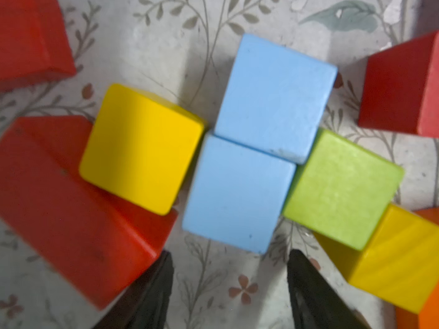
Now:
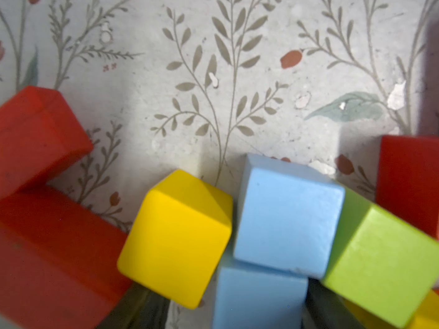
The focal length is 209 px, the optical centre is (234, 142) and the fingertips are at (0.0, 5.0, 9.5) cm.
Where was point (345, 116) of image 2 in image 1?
[340, 25]
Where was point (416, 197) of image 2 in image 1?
[397, 102]
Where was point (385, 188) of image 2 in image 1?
[368, 103]
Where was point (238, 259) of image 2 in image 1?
[218, 135]
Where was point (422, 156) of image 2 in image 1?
[408, 56]
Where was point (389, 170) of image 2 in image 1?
[377, 82]
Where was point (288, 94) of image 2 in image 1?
out of view
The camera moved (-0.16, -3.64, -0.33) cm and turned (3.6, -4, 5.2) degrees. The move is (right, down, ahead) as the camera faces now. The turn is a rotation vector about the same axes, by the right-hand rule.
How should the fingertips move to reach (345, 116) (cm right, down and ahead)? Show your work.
In image 1: (340, 25)
Lens distortion: small
With the camera's turn undone = (340, 25) rotated by (-3.6, 4, -5.2) degrees = (344, 28)
Disparity in y = 28 - 116 = -88 px
Pixels from centre = 28 - 142 = -114 px
Depth = (focal length · move down - pixels from centre · move ahead) / disparity = (209 · (-3.64) - (-114) · (-0.33)) / (-88) = (-760.76 - 37.62) / (-88) = -798.38 / (-88) = 9.1 cm
Right of the camera = (x - centre x) · depth / focal length = (345 - 234) · 9.1 / 209 = 4.8 cm
Down from the camera = (y - centre y) · depth / focal length = (116 - 142) · 9.1 / 209 = -1.1 cm
Offset = (right, down, depth) - fingertips = (4.8, -1.1, 9.1) - (0.0, 5.0, 9.5) = (4.8, -6.1, -0.4) cm
Between the fingers? no
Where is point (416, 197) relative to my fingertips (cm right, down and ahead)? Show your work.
In image 1: (397, 102)
Lens distortion: small
With the camera's turn undone = (397, 102) rotated by (-3.6, 4, -5.2) degrees = (416, 98)
Disparity in y = 98 - 197 = -99 px
Pixels from centre = 98 - 142 = -44 px
Depth = (focal length · move down - pixels from centre · move ahead) / disparity = (209 · (-3.64) - (-44) · (-0.33)) / (-99) = (-760.76 - 14.52) / (-99) = -775.28 / (-99) = 7.8 cm
Right of the camera ≈ 6.9 cm
Down from the camera ≈ 1.9 cm
Offset = (right, down, depth) - fingertips = (6.9, 1.9, 7.8) - (0.0, 5.0, 9.5) = (6.9, -3.1, -1.7) cm
Between the fingers? no
